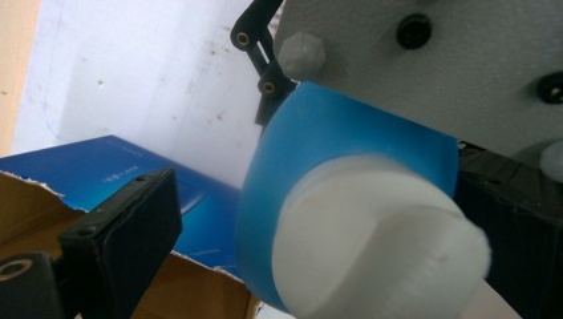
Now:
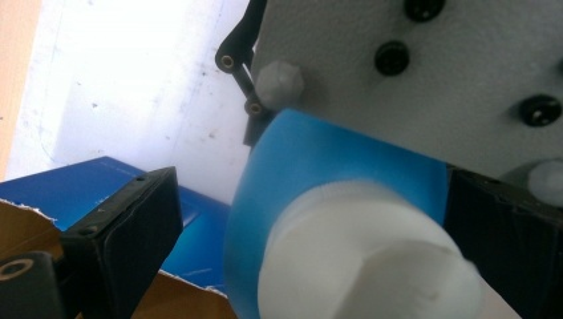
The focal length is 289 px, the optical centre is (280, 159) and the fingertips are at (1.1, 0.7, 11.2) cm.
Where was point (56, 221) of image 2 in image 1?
[63, 197]
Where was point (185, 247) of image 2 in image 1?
[192, 228]
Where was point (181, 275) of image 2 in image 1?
[189, 255]
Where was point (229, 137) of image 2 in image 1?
[237, 119]
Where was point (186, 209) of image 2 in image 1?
[191, 193]
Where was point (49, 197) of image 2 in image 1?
[56, 173]
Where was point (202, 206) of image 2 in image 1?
[209, 188]
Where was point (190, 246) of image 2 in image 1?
[198, 227]
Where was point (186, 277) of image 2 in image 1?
[194, 256]
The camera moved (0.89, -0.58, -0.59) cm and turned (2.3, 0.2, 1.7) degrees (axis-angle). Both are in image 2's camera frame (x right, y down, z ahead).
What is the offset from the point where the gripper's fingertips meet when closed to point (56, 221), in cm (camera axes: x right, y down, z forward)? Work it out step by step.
In image 1: (63, 197)
Lens distortion: small
Without the rotation = (63, 197) rotated by (-2.3, -0.2, -1.7) degrees = (61, 216)
Shift in x = 61 − 56 = 5 px, too small to triangulate
Depth by eye ≈ 22.8 cm
Right of the camera ≈ -17.9 cm
Down from the camera ≈ 4.9 cm
Offset = (right, down, depth) − fingertips = (-17.9, 4.9, 22.8) − (1.1, 0.7, 11.2) = (-19.0, 4.2, 11.6) cm
Between the fingers? no
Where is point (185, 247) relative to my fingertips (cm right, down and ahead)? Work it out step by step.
In image 1: (192, 228)
Lens distortion: small
Without the rotation = (192, 228) rotated by (-2.3, -0.2, -1.7) degrees = (192, 243)
Shift in x = 192 − 185 = 7 px, too small to triangulate
Depth by eye ≈ 26.5 cm
Right of the camera ≈ -8.8 cm
Down from the camera ≈ 8.2 cm
Offset = (right, down, depth) − fingertips = (-8.8, 8.2, 26.5) − (1.1, 0.7, 11.2) = (-9.9, 7.5, 15.3) cm
Between the fingers? no
